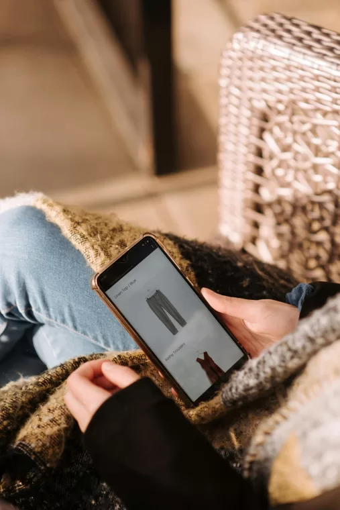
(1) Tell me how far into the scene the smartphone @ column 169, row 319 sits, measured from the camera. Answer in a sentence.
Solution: Looking through the camera, the smartphone @ column 169, row 319 is about 68.1 cm away.
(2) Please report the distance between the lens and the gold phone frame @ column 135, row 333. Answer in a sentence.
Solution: The gold phone frame @ column 135, row 333 has a depth from the camera of 66.2 cm.
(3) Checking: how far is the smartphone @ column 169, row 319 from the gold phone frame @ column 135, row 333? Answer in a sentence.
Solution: A straight line from the smartphone @ column 169, row 319 to the gold phone frame @ column 135, row 333 would be 3.7 cm long.
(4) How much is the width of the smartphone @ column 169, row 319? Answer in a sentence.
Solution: To grasp the smartphone @ column 169, row 319, the gripper must open about 7.1 cm.
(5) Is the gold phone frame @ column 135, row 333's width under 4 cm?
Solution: no
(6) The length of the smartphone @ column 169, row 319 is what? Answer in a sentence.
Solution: The true length of the smartphone @ column 169, row 319, not its pixel size, is 14.6 cm.
